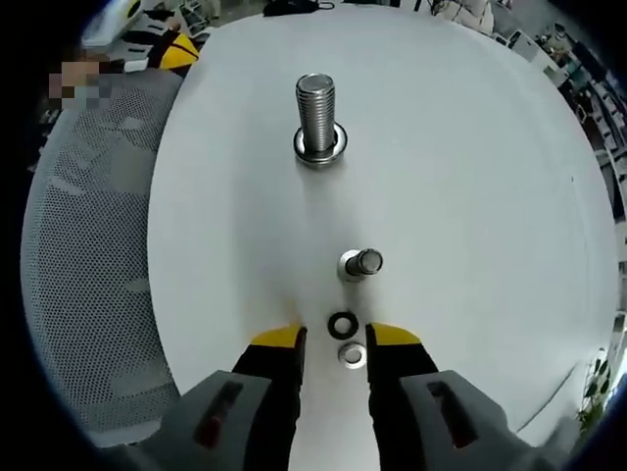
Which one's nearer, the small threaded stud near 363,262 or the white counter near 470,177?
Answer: The closer one is the small threaded stud.
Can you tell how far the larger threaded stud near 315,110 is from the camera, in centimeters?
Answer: Close to 9.0 centimeters.
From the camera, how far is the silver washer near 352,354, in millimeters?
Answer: Estimated at 116 millimeters.
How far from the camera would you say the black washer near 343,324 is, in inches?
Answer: Estimated at 4.7 inches.
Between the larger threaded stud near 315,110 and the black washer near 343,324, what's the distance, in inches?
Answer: ~4.8 inches
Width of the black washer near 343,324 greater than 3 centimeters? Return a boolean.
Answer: False
